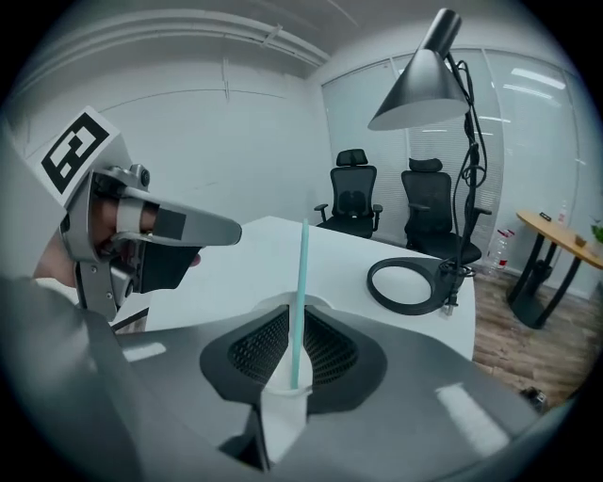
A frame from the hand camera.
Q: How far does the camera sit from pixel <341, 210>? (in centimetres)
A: Estimated at 156.7 cm.
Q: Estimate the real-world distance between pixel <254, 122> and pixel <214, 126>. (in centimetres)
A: About 47.8 cm, straight-line.
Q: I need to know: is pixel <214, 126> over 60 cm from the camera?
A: yes
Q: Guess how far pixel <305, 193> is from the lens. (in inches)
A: Looks like 80.3 in.
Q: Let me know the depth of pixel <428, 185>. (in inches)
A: About 38.0 in.
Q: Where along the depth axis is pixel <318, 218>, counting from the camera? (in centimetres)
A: Roughly 233.3 cm from the viewpoint.
